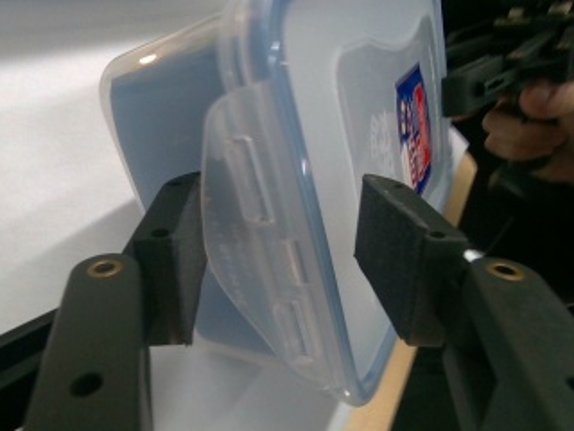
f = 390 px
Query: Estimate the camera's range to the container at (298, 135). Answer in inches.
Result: 4 in
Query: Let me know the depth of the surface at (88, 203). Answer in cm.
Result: 16 cm
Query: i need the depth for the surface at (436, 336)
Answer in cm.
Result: 9 cm
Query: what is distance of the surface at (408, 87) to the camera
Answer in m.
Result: 0.21 m
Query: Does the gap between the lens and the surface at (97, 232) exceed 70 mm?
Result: Yes
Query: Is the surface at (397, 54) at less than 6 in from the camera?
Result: No
